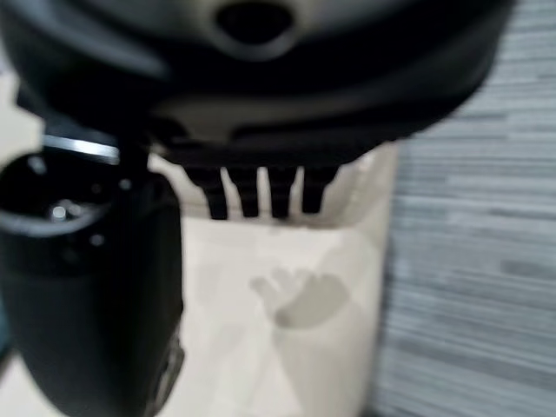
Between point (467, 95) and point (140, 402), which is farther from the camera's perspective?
point (140, 402)

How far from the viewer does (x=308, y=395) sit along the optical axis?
0.219 metres

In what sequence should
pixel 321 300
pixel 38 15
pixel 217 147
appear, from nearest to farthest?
1. pixel 38 15
2. pixel 217 147
3. pixel 321 300

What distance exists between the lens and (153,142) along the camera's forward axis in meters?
0.066

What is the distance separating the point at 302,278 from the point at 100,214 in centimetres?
20.0

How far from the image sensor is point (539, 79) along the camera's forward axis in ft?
2.110

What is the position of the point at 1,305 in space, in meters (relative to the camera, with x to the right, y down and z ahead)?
(-0.094, 0.030, 0.088)

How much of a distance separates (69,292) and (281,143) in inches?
2.93

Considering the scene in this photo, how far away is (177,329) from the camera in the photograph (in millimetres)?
119

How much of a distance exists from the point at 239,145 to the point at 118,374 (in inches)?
3.62

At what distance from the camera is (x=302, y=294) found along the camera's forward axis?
9.68 inches

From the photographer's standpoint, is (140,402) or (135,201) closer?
(135,201)

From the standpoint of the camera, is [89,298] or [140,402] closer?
[89,298]

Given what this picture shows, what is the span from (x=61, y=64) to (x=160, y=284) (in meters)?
0.075

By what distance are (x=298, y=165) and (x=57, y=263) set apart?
2.93 inches

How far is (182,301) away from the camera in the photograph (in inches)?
4.66

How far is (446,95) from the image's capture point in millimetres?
54

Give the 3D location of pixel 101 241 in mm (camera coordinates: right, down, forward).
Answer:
(-50, 7, 75)

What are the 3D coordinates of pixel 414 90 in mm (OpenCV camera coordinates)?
(27, -24, 51)

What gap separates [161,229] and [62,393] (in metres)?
0.070

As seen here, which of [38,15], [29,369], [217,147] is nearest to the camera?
[38,15]

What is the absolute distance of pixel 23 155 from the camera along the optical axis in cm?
7.5

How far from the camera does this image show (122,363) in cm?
9.3
